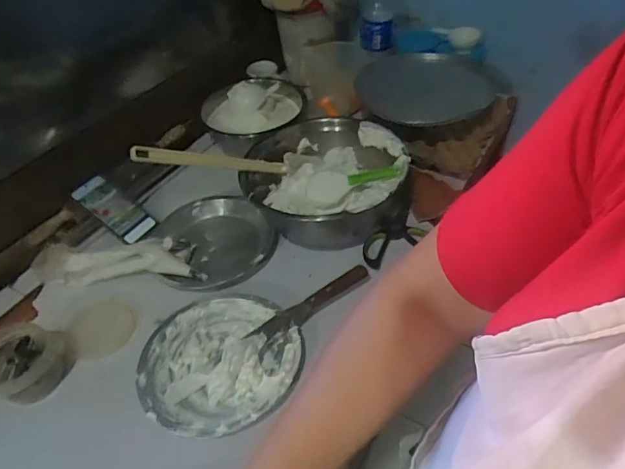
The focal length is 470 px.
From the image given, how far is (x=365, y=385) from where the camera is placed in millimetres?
375

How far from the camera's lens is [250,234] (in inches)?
38.04

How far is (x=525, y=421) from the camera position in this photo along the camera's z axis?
218mm

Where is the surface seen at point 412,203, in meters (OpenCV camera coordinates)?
(0.205, -0.064, 0.941)

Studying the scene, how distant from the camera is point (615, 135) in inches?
7.93

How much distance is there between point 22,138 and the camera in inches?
46.31

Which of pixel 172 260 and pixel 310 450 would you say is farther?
pixel 172 260

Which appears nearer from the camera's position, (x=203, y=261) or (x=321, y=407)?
(x=321, y=407)

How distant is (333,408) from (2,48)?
3.707ft

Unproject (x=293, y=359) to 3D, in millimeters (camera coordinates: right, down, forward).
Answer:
(-28, 190, 713)

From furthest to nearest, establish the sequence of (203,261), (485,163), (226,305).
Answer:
(485,163) > (203,261) > (226,305)

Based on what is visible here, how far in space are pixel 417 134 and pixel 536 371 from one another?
848 millimetres

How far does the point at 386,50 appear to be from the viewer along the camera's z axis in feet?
4.078

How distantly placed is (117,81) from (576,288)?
1.174 meters

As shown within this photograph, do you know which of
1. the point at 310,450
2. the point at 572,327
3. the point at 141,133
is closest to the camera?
the point at 572,327

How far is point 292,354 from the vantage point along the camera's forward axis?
721 millimetres

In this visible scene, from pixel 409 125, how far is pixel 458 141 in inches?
5.32

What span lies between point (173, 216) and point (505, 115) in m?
0.757

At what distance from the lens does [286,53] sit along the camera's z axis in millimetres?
1325

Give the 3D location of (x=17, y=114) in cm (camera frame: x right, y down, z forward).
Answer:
(-70.3, -28.7, 114.8)

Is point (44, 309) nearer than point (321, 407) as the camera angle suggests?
No

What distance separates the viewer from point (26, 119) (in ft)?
3.803

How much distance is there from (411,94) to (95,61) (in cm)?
78.8
